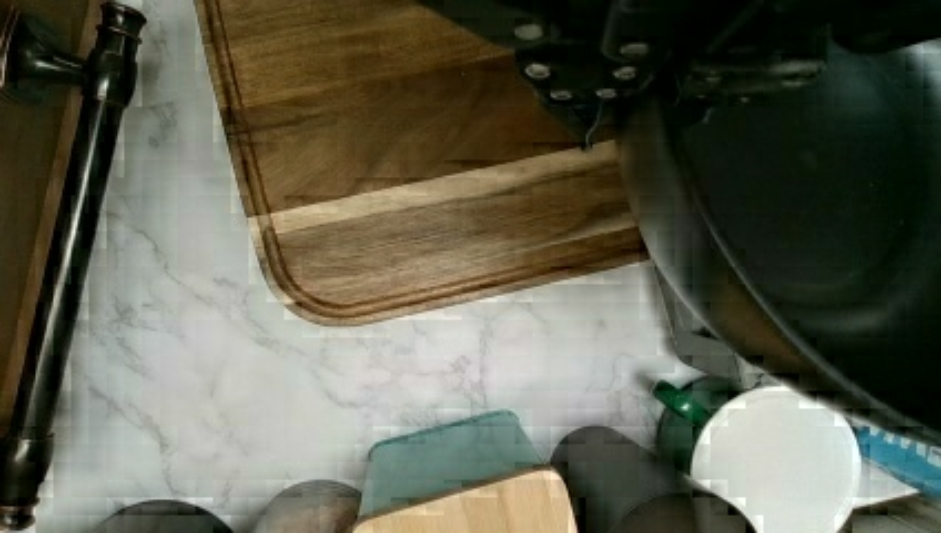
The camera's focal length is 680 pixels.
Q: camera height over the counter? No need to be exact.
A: 19 inches
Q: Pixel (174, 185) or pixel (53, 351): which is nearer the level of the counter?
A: pixel (174, 185)
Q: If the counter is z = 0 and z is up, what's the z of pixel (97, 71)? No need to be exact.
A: 3 inches
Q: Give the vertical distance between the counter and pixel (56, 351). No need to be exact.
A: 3 inches
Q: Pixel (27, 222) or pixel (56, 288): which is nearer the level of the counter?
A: pixel (27, 222)
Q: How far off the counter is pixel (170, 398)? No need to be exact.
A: 0 inches
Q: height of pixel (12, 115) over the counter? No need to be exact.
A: 3 inches
